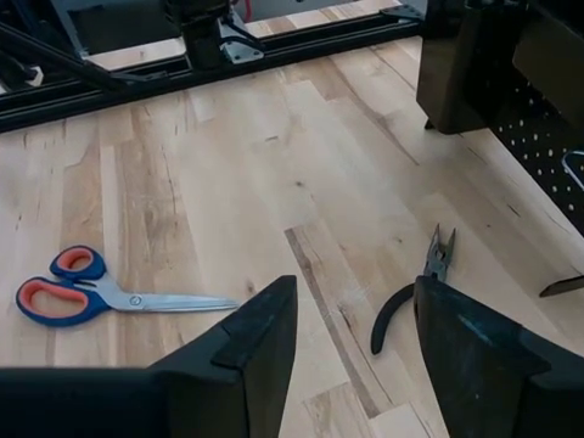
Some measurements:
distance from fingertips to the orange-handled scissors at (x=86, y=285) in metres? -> 0.343 m
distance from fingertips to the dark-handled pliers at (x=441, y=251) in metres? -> 0.290 m
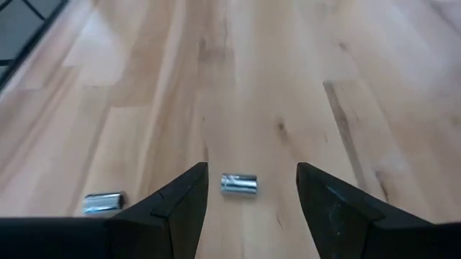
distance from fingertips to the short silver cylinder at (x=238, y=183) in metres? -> 0.066 m
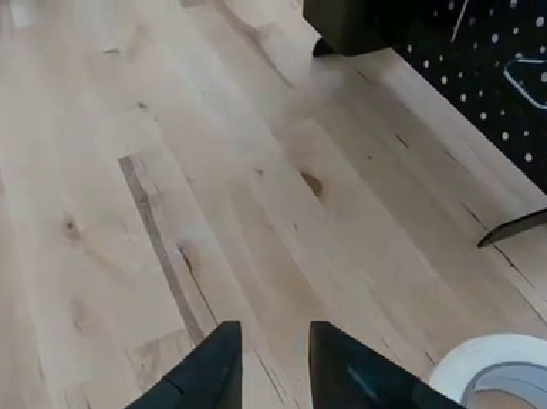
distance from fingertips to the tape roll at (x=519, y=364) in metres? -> 0.203 m
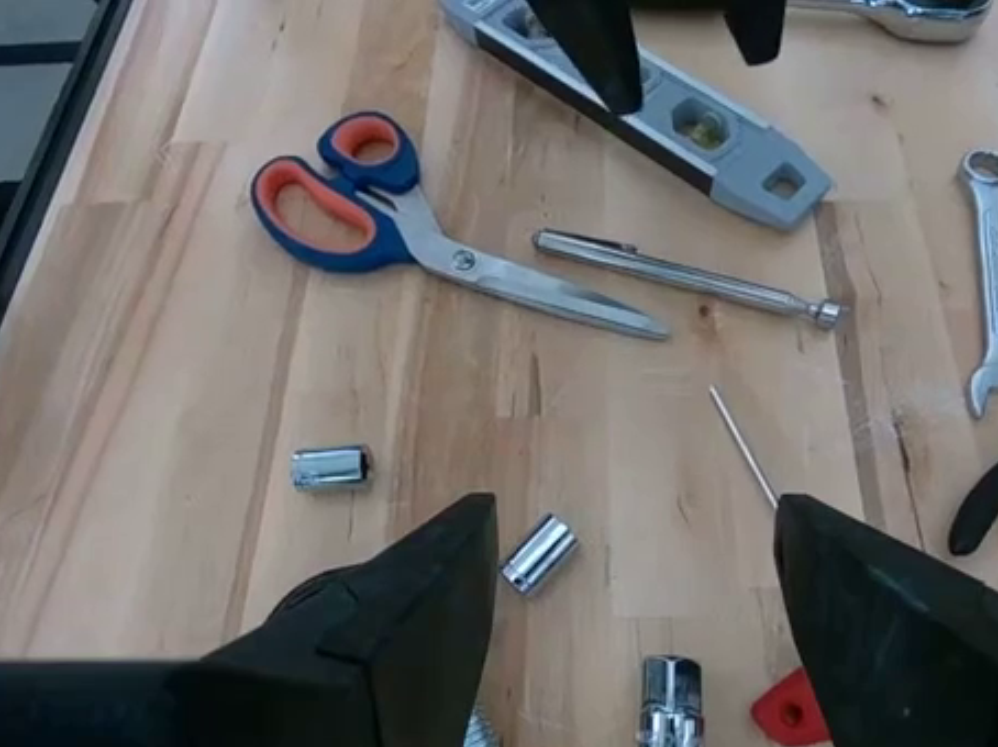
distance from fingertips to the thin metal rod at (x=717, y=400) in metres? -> 0.170 m
